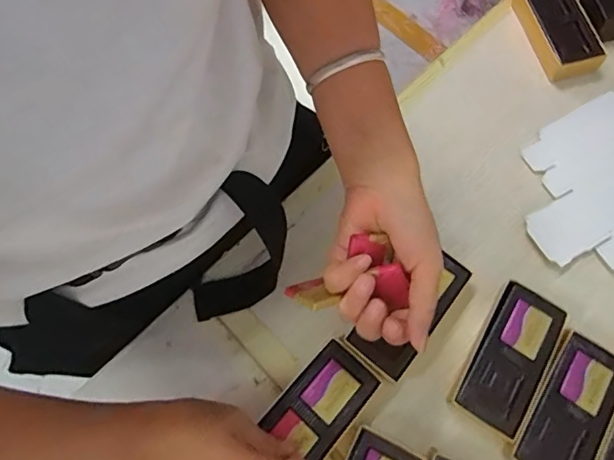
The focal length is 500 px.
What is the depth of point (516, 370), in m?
0.40
